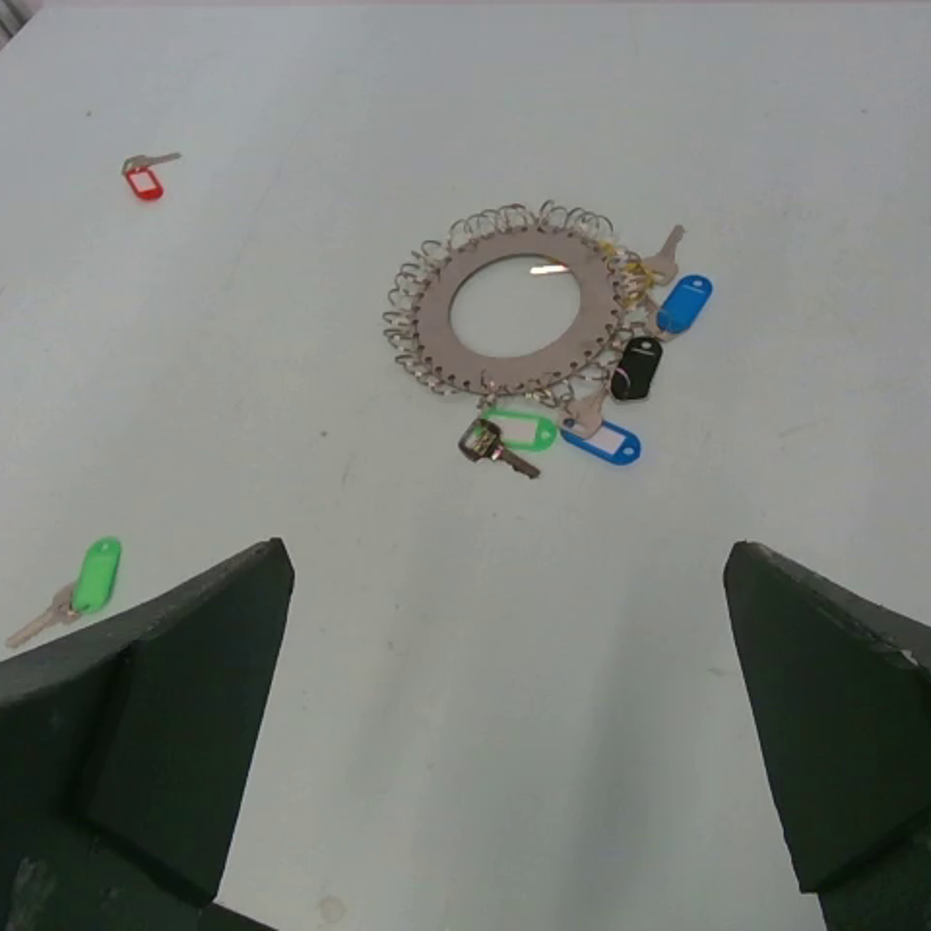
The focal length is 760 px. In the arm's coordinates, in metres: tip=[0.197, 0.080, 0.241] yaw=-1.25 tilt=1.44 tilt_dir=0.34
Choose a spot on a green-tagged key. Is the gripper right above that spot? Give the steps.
Green-tagged key: pixel (97, 577)
Where the gripper would land: (610, 767)
Error right in the image ≈ -0.291 m
Error up in the image ≈ 0.116 m
Image right, in the arm's axes = (cos(yaw), sin(yaw)) = (cos(-1.25), sin(-1.25)) = (0.315, -0.949)
Image up, in the arm's axes = (-sin(yaw), cos(yaw)) = (0.949, 0.315)
Move = error right · image right + error up · image up = -0.291 · (0.315, -0.949) + 0.116 · (0.949, 0.315) = (0.018, 0.313) m
Goal = tip + move = (0.197, 0.080) + (0.018, 0.313) = (0.215, 0.393) m
Distance to move = √(0.018² + 0.313²) = 0.314 m
Lined up (within 0.02 m)? 0.314 ≥ 0.02, so no
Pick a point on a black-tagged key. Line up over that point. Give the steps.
Black-tagged key: pixel (641, 359)
Where the gripper would land: (610, 767)
Error right in the image ≈ 0.036 m
Error up in the image ≈ 0.221 m
Image right, in the arm's axes = (cos(yaw), sin(yaw)) = (cos(-1.25), sin(-1.25)) = (0.315, -0.949)
Image up, in the arm's axes = (-sin(yaw), cos(yaw)) = (0.949, 0.315)
Move = error right · image right + error up · image up = 0.036 · (0.315, -0.949) + 0.221 · (0.949, 0.315) = (0.221, 0.035) m
Goal = tip + move = (0.197, 0.080) + (0.221, 0.035) = (0.418, 0.115) m
Distance to move = √(0.221² + 0.035²) = 0.224 m
Lined up already (within 0.02 m)? 0.224 ≥ 0.02, so no
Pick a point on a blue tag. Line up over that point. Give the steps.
Blue tag: pixel (683, 305)
Where the gripper would land: (610, 767)
Error right in the image ≈ 0.065 m
Error up in the image ≈ 0.262 m
Image right, in the arm's axes = (cos(yaw), sin(yaw)) = (cos(-1.25), sin(-1.25)) = (0.315, -0.949)
Image up, in the arm's axes = (-sin(yaw), cos(yaw)) = (0.949, 0.315)
Move = error right · image right + error up · image up = 0.065 · (0.315, -0.949) + 0.262 · (0.949, 0.315) = (0.269, 0.021) m
Goal = tip + move = (0.197, 0.080) + (0.269, 0.021) = (0.466, 0.101) m
Distance to move = √(0.269² + 0.021²) = 0.270 m
Lined up already (within 0.02 m)? 0.270 ≥ 0.02, so no
